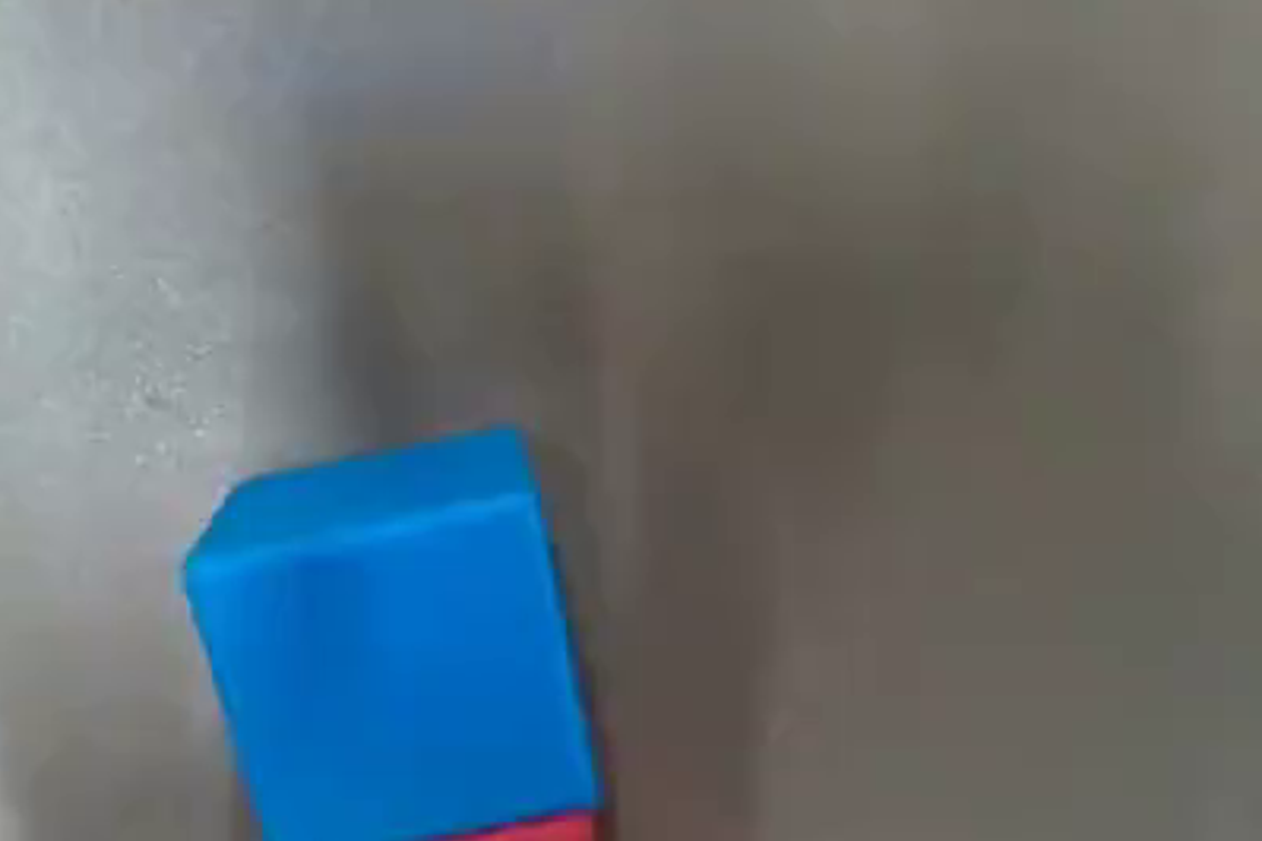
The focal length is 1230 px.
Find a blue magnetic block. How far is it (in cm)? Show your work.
Pixel: (371, 595)
Edges: (220, 687), (560, 613)
Apparent size = sqrt((560 - 220)**2 + (687 - 613)**2) = 348 px
Actual size ~ 3.3 cm
Depth = focal length * actual size / apparent size = 1230 * 3.3 / 348 = 11.7 cm
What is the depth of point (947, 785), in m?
0.165
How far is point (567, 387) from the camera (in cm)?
14.4
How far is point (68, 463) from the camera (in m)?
0.142
